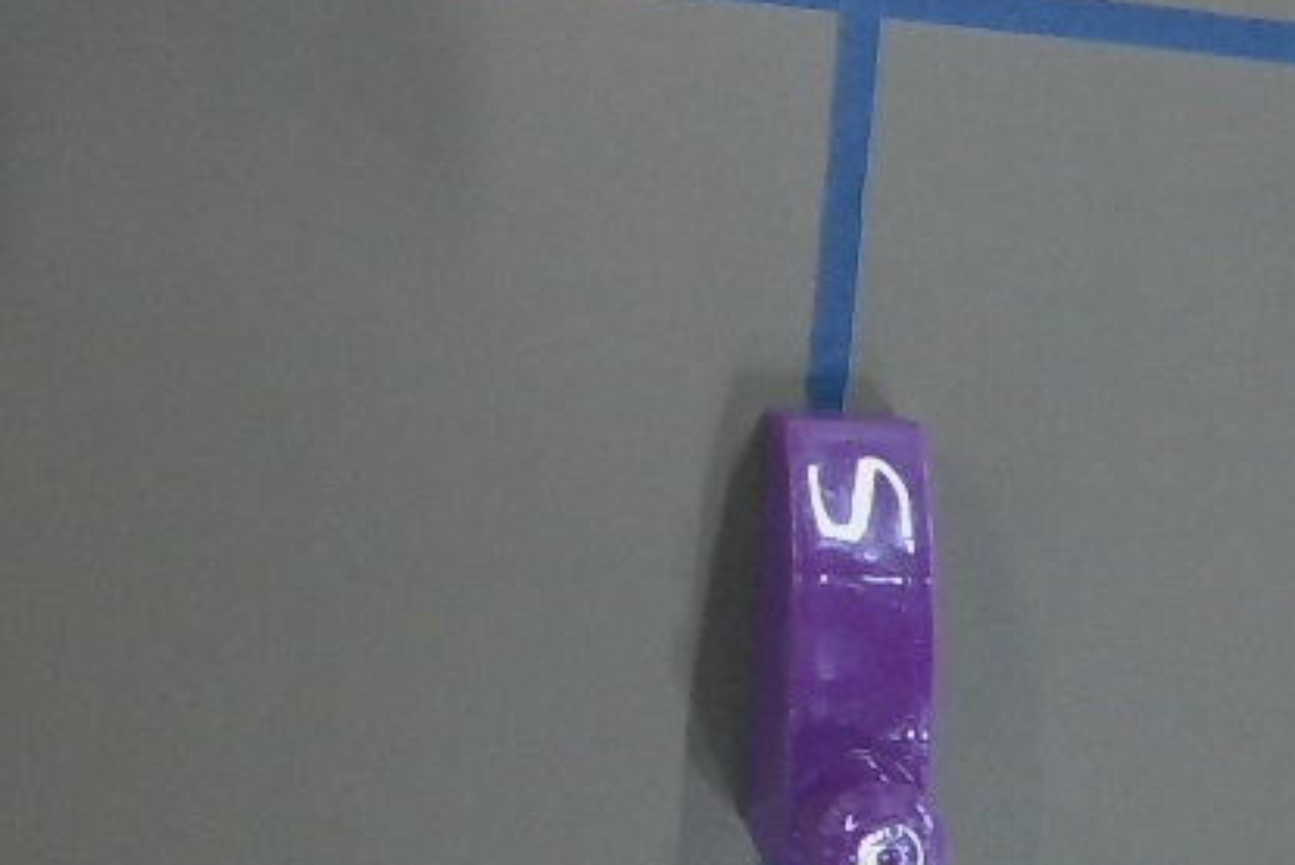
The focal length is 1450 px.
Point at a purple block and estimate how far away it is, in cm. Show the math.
Pixel: (837, 810)
Edges: (756, 663), (931, 663)
Size in the image = 931 - 756 = 175 px
Physical size ≈ 3.7 cm
Depth = focal length · physical size / size in the image = 1450 · 3.7 / 175 = 30.7 cm
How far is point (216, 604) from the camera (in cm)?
31.3
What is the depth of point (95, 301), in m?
0.308
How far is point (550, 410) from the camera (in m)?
0.323
